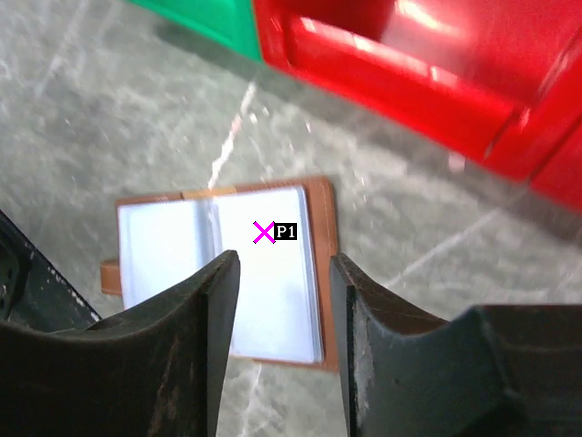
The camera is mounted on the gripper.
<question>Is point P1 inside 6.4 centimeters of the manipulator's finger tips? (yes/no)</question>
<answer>yes</answer>
